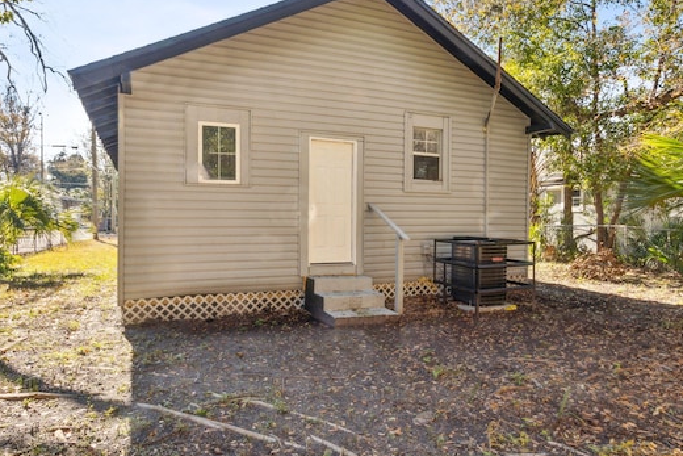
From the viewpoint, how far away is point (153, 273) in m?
5.91

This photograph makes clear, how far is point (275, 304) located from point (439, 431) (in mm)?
3790

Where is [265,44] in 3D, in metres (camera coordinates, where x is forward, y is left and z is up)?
(6.34, 1.08, 2.64)

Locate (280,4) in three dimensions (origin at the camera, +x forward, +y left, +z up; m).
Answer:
(5.99, 0.83, 3.04)

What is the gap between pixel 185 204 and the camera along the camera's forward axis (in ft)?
19.7

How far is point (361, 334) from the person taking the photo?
5503 mm

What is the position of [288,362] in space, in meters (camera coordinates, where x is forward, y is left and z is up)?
(4.57, 0.53, -1.34)

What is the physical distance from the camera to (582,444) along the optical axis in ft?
9.78

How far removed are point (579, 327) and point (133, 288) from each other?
19.3 feet

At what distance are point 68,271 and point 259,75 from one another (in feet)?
23.4

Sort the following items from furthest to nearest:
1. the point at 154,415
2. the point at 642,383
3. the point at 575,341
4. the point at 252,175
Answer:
the point at 252,175
the point at 575,341
the point at 642,383
the point at 154,415

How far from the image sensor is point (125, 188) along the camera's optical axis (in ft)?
18.6

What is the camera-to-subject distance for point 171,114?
19.3 ft

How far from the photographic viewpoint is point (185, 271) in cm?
606

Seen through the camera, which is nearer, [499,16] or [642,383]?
[642,383]

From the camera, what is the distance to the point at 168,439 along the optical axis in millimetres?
3028

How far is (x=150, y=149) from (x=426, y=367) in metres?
4.29

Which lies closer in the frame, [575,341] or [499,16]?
[575,341]

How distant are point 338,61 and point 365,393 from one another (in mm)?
4956

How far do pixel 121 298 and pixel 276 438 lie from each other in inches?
144

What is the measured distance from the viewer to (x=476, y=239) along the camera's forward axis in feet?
24.1

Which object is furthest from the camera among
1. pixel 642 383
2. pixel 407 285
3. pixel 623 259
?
pixel 623 259

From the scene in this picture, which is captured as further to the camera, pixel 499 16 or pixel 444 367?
pixel 499 16
